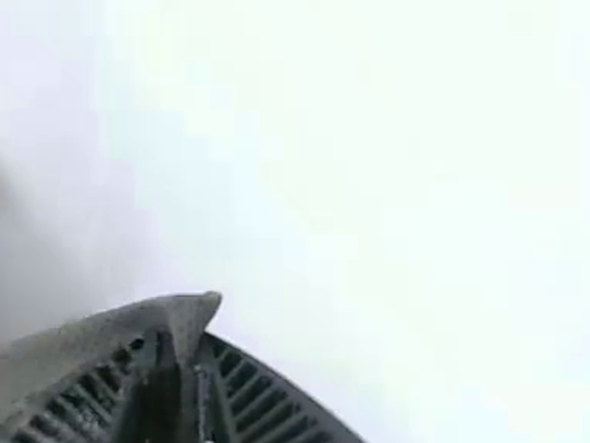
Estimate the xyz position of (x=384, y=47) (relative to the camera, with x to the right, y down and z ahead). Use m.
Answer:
(0.068, -0.133, 0.551)

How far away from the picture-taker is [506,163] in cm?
48.4

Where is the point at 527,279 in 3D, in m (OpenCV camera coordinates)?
(0.153, 0.038, 0.486)

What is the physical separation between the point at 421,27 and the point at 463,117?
7.4 centimetres

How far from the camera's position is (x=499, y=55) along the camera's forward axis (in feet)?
1.561

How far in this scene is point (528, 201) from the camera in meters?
0.476

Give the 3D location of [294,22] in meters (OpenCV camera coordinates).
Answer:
(-0.001, -0.175, 0.624)

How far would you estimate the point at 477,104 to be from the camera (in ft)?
1.621

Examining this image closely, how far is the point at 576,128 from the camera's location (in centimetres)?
44.3

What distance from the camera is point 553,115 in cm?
45.3

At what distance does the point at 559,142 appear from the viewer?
0.453 m

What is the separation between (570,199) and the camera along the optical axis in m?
0.453

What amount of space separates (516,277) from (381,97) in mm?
171

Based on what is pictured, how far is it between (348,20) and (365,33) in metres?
0.021

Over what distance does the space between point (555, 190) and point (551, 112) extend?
48 millimetres

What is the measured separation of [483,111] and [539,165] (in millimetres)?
54

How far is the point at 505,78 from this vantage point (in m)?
0.475
